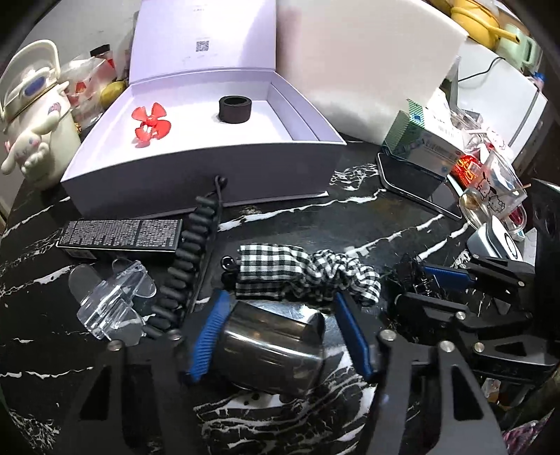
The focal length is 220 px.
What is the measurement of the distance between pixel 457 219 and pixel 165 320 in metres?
0.341

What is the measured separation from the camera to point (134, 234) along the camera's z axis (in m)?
0.123

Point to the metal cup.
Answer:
(269,346)

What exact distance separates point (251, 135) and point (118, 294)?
21.4 centimetres

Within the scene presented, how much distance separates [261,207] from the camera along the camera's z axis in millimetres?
177

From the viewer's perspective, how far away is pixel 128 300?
0.107m

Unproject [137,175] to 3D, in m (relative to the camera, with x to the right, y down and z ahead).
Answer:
(-0.095, -0.041, 0.117)

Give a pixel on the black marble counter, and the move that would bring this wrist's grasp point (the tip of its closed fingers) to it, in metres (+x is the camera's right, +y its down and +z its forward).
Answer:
(350, 224), offset (0.063, -0.046, 0.053)

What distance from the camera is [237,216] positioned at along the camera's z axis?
0.168 metres

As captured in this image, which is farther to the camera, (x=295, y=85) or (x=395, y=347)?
(x=295, y=85)

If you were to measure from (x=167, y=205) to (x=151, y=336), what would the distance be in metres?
0.102

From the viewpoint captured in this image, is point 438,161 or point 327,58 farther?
point 438,161

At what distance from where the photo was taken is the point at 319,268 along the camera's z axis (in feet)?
0.388

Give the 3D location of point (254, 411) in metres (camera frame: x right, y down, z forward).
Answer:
(-0.014, 0.102, 0.095)

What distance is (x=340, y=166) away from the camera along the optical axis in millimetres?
231

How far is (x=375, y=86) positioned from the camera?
0.709 ft

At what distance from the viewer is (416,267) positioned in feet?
0.456

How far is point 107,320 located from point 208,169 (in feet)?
0.390

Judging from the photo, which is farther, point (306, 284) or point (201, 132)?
point (201, 132)
